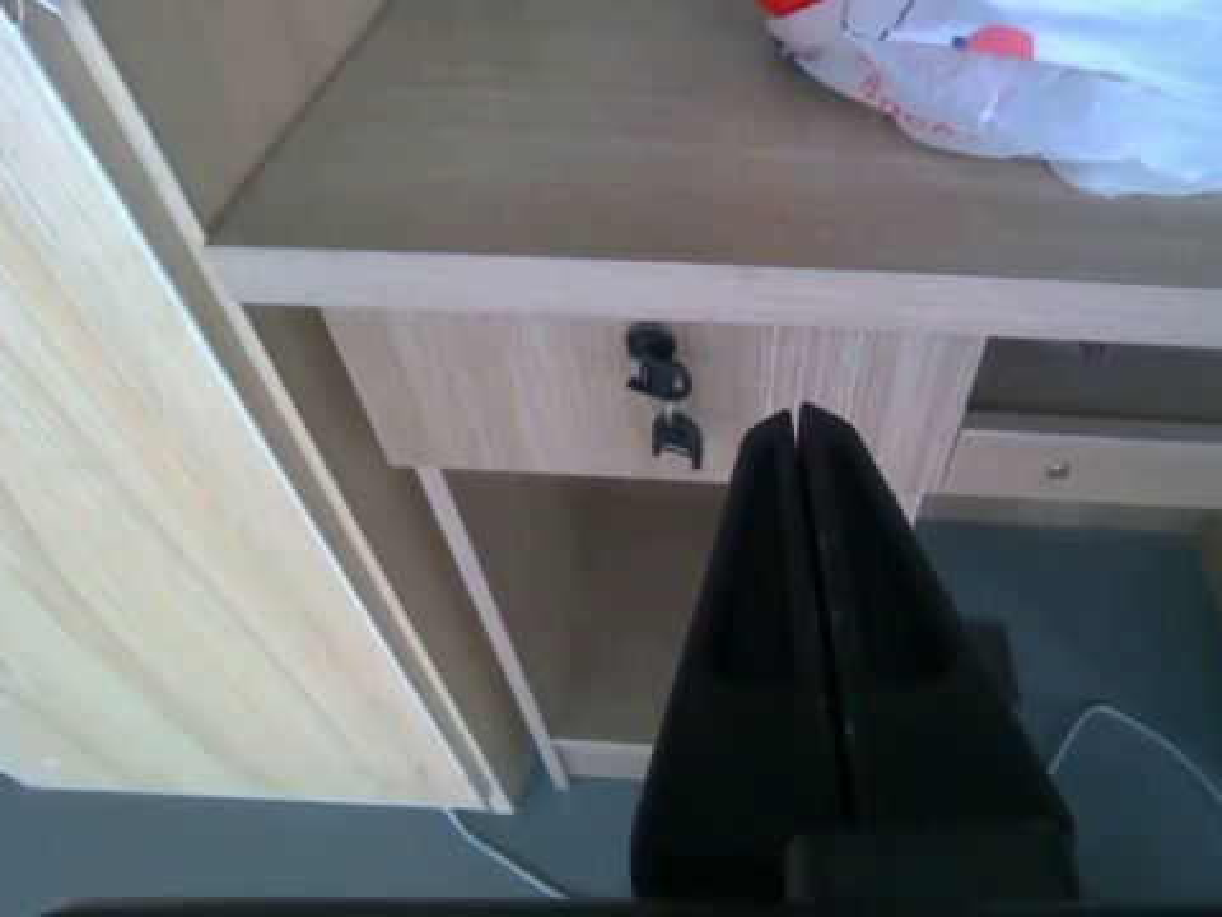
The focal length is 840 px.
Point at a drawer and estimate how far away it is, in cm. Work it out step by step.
Location: (495, 390)
Edge pixels: (356, 387), (962, 414)
Apparent size = √((962 - 356)² + (414 - 387)²) = 607 px
Physical size ≈ 29.1 cm
Distance = focal length × physical size / apparent size = 840 × 29.1 / 607 = 40.3 cm
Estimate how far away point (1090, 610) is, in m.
1.075
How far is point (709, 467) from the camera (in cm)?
43.0
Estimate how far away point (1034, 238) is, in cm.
33.6
